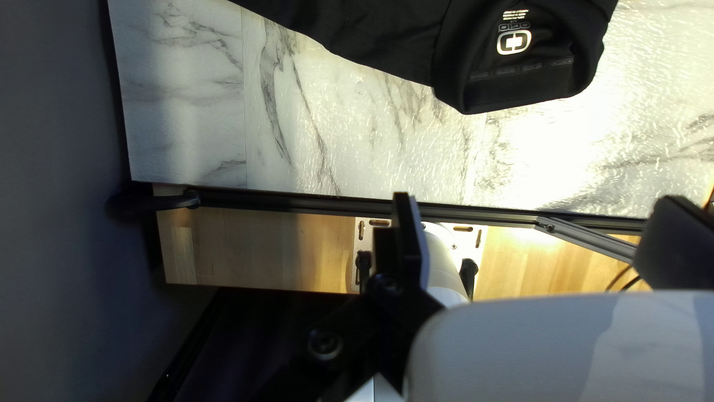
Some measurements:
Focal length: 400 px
camera to point (474, 155) distance pls The camera is separated from point (474, 155) by 52.6cm.
Which of the two, point (207, 268) or the collar at (521, 74), is further from the camera? Between point (207, 268) and the collar at (521, 74), the greater distance from the camera belongs to point (207, 268).
What distance separates point (474, 155) from the collar at (521, 74)? The straight-line distance between point (474, 155) and the collar at (521, 74) is 11.0cm.
I'm wondering how far point (421, 322) is from point (207, 268). As the crow flies, point (207, 268) to point (421, 322) is 57.7cm.
How far would I have to move to get from point (203, 374) to point (34, 59) in a straight line? Going straight from point (203, 374) to point (34, 59) covers 57.6cm.
Determine whether point (421, 322) or point (203, 374) is closer to the camera. Comparing point (421, 322) with point (203, 374), the nearer to the camera is point (421, 322).
